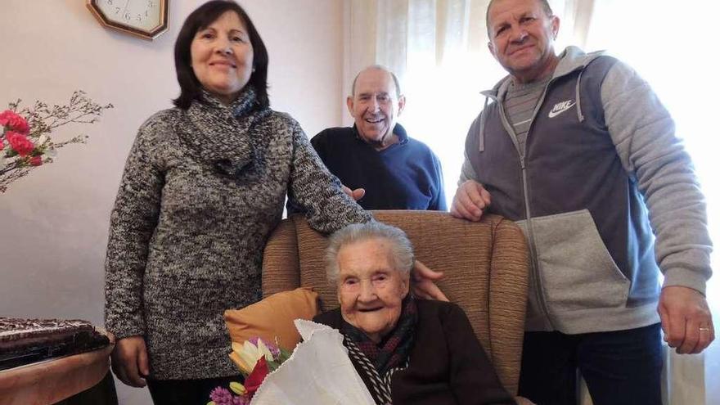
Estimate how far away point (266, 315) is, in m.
1.207
